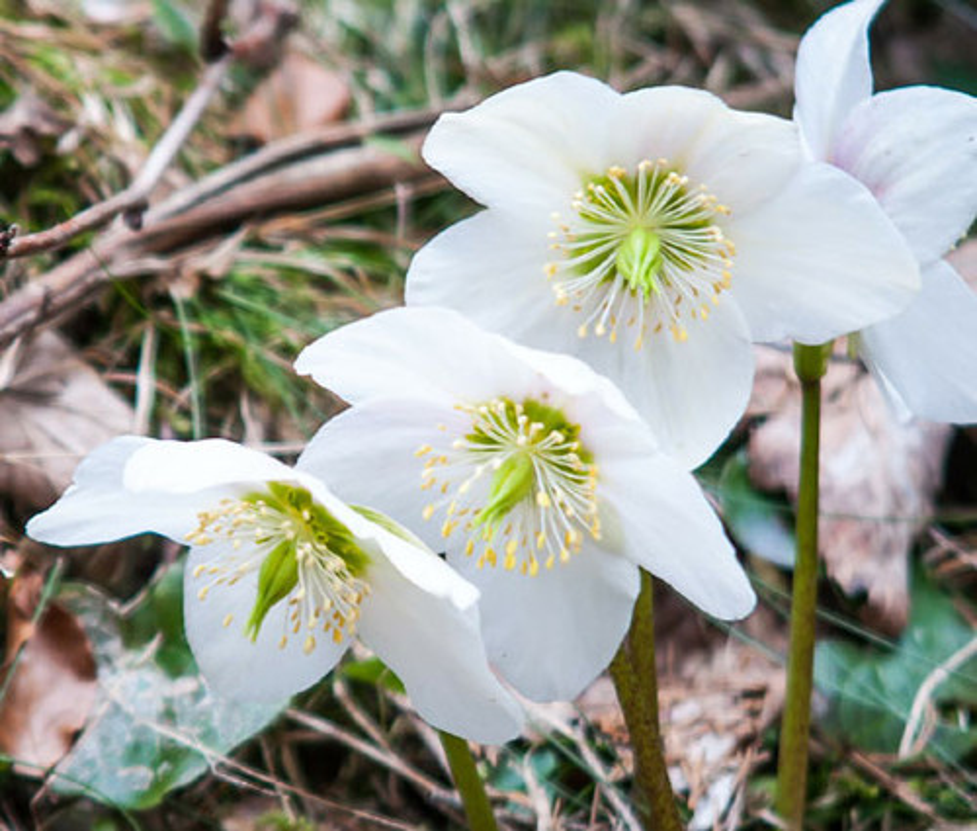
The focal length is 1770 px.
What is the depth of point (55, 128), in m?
0.36
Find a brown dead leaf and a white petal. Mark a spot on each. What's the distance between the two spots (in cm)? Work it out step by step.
Brown dead leaf: pixel (854, 478), depth ≈ 35.3 cm
White petal: pixel (411, 358), depth ≈ 23.1 cm
Gap in the image plane ≈ 8.6 cm
Depth gap = 35.3 - 23.1 = 12.2 cm
Straight-line distance = √(gap in the image plane² + depth gap²) = √(8.6² + 12.2²) = 14.9 cm
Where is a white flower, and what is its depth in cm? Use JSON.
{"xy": [653, 241], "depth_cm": 25.2}
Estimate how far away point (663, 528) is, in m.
0.23
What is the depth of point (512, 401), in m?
0.24
